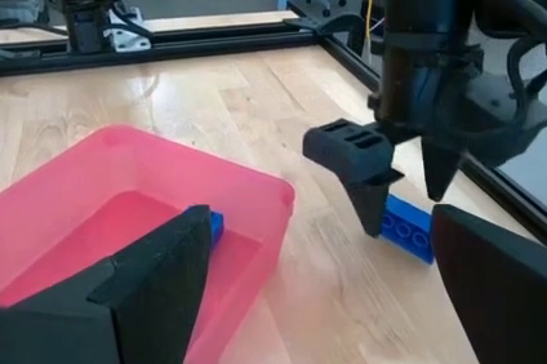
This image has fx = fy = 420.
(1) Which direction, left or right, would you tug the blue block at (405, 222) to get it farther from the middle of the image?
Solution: Right
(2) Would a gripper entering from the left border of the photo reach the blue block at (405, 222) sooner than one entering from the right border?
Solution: No
